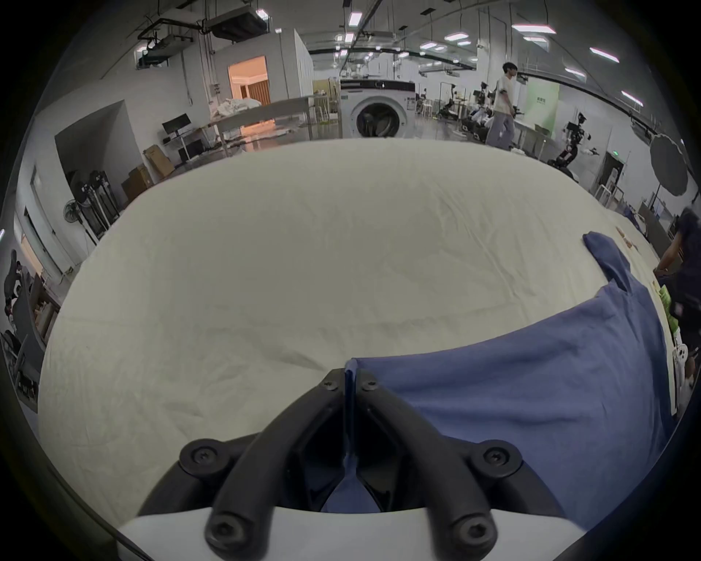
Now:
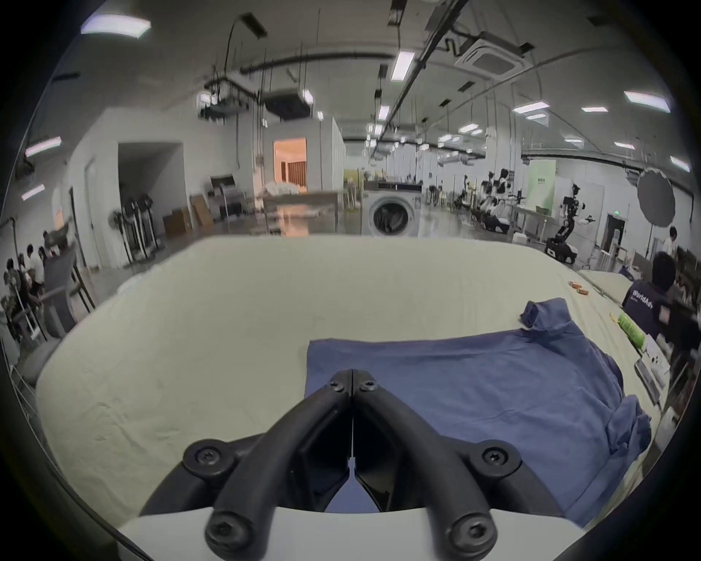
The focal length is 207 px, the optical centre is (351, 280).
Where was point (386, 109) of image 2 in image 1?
[357, 16]
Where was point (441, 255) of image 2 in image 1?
[473, 166]
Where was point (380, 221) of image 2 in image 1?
[364, 129]
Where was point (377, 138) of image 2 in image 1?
[348, 47]
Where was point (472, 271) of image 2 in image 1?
[525, 196]
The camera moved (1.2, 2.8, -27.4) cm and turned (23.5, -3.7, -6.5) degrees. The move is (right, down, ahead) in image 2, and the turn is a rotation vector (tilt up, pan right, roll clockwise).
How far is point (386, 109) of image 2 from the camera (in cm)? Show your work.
Same point in image 1: (357, 16)
Lens distortion: too large to triangulate
Depth ≈ 541.7 cm
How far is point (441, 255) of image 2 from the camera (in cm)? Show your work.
Same point in image 1: (473, 166)
Lens distortion: too large to triangulate
Depth ≈ 73.3 cm
